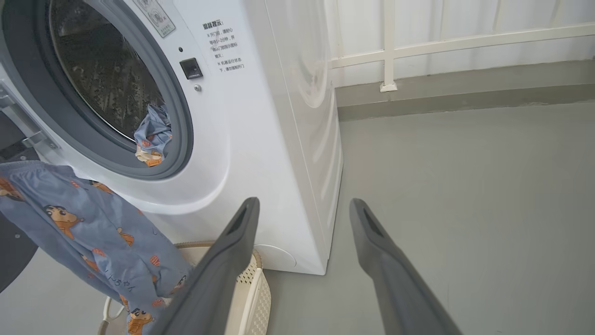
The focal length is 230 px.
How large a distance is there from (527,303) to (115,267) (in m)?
0.635

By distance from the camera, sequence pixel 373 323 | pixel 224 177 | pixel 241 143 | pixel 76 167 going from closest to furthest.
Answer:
pixel 241 143 < pixel 224 177 < pixel 373 323 < pixel 76 167

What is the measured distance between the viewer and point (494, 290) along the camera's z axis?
37.6 centimetres

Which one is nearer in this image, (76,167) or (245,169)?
(245,169)

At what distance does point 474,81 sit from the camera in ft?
2.840

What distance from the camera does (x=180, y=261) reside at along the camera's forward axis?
0.390 m

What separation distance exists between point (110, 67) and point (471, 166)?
951 mm

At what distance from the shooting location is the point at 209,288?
0.061 metres

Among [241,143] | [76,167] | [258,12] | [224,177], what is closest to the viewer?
[258,12]

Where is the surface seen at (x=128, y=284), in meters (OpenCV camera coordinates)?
(-0.238, 0.167, 0.306)

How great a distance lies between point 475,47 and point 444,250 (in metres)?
0.802

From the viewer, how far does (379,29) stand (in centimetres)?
85.5

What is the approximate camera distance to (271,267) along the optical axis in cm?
46.4

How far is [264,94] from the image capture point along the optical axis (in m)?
0.236

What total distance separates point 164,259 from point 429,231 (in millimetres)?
526

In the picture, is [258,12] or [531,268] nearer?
[258,12]

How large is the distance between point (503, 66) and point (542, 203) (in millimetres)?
729

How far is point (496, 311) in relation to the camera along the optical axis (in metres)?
0.350

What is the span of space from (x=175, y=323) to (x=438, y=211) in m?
0.608

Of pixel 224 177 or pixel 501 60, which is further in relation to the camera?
pixel 501 60

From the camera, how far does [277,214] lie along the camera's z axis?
352 mm

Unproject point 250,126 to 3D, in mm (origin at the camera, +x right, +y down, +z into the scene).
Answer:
(-56, -46, 265)

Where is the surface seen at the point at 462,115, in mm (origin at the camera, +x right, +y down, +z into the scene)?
(620, -191, 834)
